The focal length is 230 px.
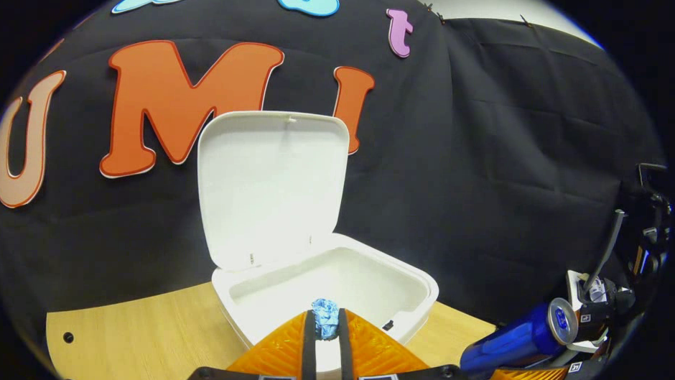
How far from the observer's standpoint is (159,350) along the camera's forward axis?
25.0cm

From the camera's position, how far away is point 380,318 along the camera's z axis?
29.2cm

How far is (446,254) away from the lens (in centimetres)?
73.8

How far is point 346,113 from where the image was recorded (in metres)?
0.612

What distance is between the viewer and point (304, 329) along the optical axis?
106mm

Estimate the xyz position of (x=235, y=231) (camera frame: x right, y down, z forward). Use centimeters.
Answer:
(-11.3, 5.1, 23.3)

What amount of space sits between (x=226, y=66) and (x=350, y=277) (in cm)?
50.3

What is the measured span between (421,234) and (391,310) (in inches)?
21.58

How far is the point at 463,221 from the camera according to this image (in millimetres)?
701

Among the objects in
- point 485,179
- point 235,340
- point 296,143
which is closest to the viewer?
point 296,143

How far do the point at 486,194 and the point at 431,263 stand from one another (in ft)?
1.164

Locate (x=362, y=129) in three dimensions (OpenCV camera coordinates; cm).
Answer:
(7.6, -20.9, 67.6)

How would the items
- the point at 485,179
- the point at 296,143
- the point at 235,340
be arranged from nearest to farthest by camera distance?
the point at 296,143
the point at 235,340
the point at 485,179

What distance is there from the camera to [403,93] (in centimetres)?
73.2

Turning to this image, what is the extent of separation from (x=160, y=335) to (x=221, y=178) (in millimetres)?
475

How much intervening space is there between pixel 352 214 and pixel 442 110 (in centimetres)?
52.1

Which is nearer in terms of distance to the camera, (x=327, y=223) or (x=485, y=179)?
(x=327, y=223)

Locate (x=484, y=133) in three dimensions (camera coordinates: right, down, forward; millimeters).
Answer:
(495, -231, 643)

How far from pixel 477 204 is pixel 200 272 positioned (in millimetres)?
873

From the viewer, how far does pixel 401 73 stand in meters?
0.706

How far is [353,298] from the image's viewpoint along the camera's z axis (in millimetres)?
329

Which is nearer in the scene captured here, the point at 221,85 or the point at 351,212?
the point at 221,85

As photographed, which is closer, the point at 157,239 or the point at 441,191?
the point at 157,239
